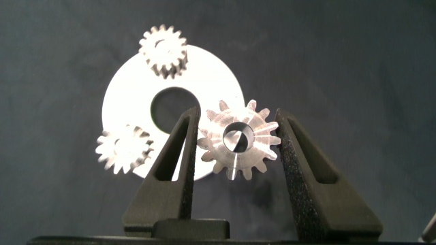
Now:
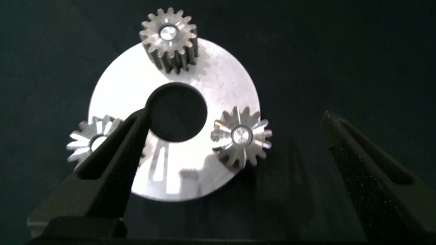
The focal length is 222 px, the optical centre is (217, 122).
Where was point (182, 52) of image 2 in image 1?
[177, 63]
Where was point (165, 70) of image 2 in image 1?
[162, 76]
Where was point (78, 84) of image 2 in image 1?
[86, 91]
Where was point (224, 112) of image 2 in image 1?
[214, 112]
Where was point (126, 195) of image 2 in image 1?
on the gripper
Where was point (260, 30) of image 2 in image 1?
[241, 36]
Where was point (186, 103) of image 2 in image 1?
[181, 103]
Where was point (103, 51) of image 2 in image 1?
[106, 60]
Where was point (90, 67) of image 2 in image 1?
[95, 76]
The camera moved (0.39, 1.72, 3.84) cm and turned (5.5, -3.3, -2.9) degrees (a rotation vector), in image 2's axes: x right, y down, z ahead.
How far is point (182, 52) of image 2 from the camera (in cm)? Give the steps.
Same point in image 1: (177, 63)
Lens distortion: small
Corrected for the turn = (177, 63) rotated by (-5.5, 3.3, 2.9) degrees = (193, 84)
Disparity in y = 84 - 52 = 32 px
Pixels from centre = 84 - 122 = -38 px
Depth = (focal length · move down - pixels from centre · move ahead) / disparity = (222 · 1.72 - (-38) · 3.84) / 32 = (381.84 - (-145.92)) / 32 = 527.76 / 32 = 16.5 cm
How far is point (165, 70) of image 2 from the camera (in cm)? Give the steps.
Same point in image 1: (162, 76)
Lens distortion: small
Corrected for the turn = (162, 76) rotated by (-5.5, 3.3, 2.9) degrees = (178, 96)
Disparity in y = 96 - 70 = 26 px
Pixels from centre = 96 - 122 = -26 px
Depth = (focal length · move down - pixels from centre · move ahead) / disparity = (222 · 1.72 - (-26) · 3.84) / 26 = (381.84 - (-99.84)) / 26 = 481.68 / 26 = 18.5 cm
